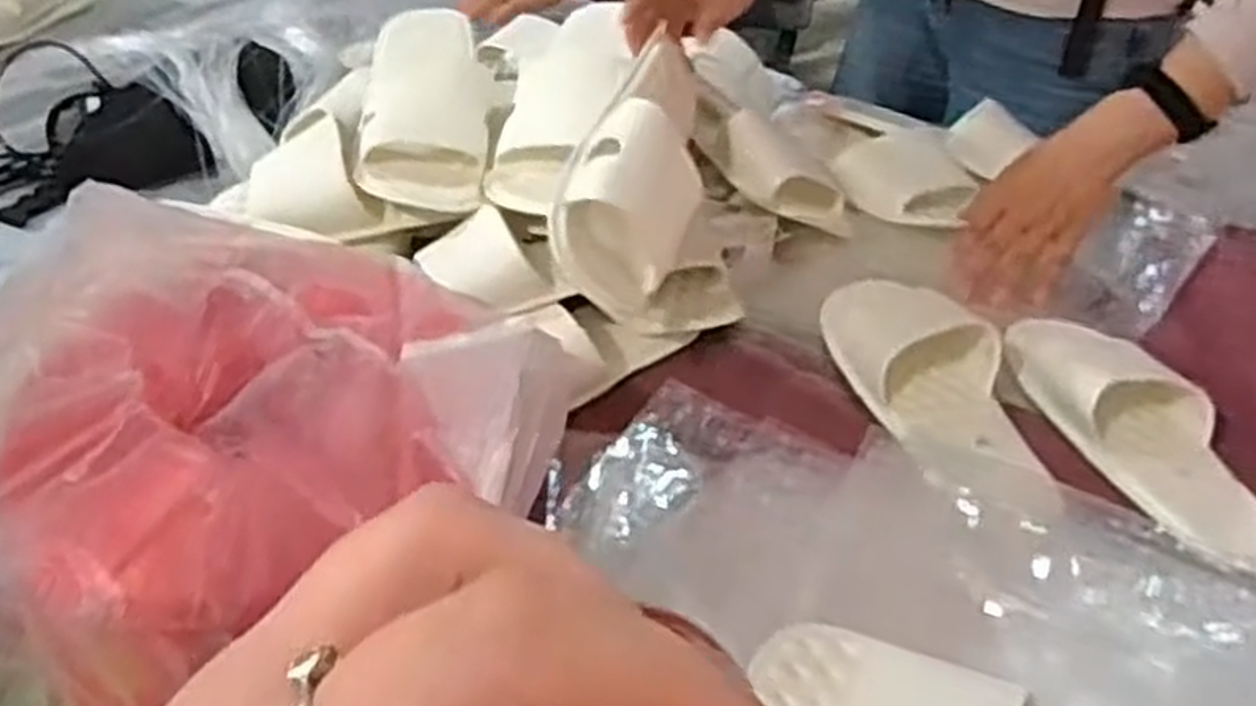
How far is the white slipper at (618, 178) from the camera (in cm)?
83.6
